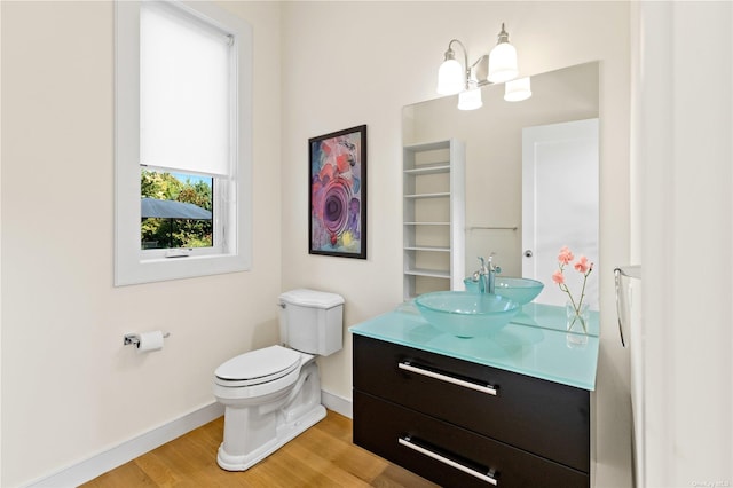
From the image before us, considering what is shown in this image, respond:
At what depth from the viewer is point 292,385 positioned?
1895 millimetres

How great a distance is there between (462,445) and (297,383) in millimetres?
1158

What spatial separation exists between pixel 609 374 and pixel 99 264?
2.35 meters

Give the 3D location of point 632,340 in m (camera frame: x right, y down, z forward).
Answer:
(0.89, 0.32, 1.16)

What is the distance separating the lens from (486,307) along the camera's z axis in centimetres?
156

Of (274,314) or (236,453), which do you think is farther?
(274,314)

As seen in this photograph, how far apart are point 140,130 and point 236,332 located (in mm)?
1335

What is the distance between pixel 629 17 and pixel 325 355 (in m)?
2.10

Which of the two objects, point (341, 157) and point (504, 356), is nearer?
point (504, 356)

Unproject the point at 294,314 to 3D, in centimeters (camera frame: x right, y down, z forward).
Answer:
(-45, 44, 217)

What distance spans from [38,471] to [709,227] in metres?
2.37

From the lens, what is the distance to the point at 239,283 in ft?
7.64

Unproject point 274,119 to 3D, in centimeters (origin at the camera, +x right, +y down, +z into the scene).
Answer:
(-67, -90, 250)

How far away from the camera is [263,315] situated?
247 cm

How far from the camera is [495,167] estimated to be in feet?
5.22

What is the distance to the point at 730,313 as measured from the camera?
0.79 ft

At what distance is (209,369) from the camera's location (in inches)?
85.5

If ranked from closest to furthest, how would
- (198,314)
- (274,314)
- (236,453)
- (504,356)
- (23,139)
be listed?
(504,356), (23,139), (236,453), (198,314), (274,314)

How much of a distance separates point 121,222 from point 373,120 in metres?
1.46

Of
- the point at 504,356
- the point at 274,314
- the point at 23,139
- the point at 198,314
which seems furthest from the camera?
the point at 274,314

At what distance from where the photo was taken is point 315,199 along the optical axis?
233cm

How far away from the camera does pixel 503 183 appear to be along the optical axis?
157 cm

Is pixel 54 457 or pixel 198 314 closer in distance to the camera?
pixel 54 457
